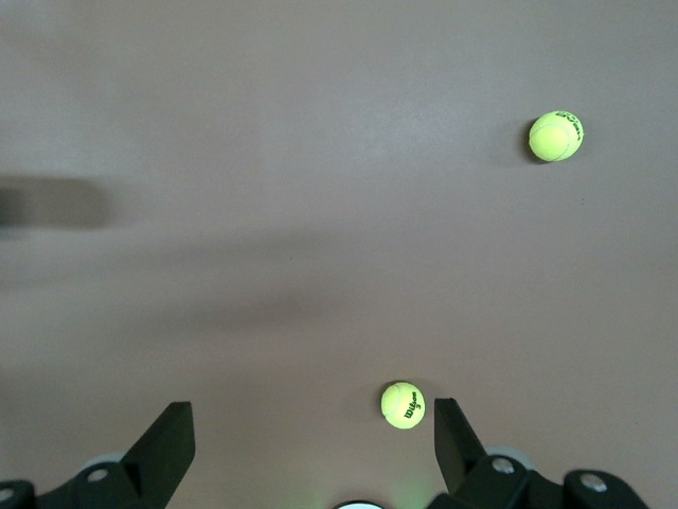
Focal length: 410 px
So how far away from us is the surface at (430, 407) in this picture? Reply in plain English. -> Estimated at 68.6 cm.
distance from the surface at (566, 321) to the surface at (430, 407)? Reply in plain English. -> approx 26.1 cm
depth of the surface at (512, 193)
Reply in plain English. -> It's roughly 61.4 cm from the lens.
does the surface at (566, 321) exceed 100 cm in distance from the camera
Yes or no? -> no
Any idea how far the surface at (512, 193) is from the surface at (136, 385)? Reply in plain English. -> Close to 67.5 cm.
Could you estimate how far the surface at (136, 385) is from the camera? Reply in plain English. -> I'd say 67.5 cm.
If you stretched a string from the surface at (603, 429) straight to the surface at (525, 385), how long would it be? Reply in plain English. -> That's roughly 16.4 cm.
